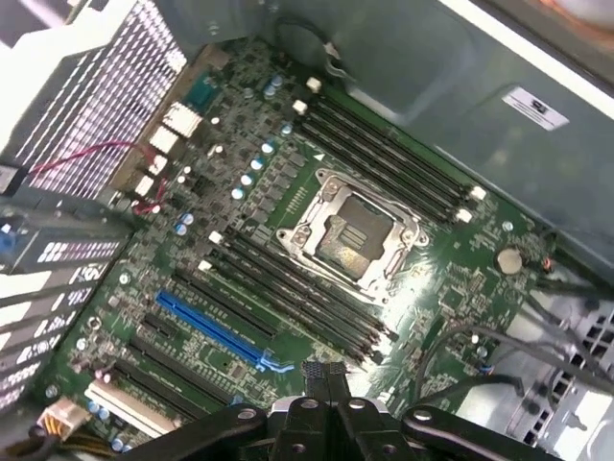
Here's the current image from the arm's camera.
Assess if point (234,146) is at a larger distance from the camera than point (117,125). Answer yes or no. Yes
Depth estimate for point (601,155), please. A rough figure will do. Say it as you would aloud. One hundred ninety millimetres
How far is the socket located at (349,231) from where the picture was taken? A rough figure will do. Say it as you would aloud. Two hundred ninety-four millimetres
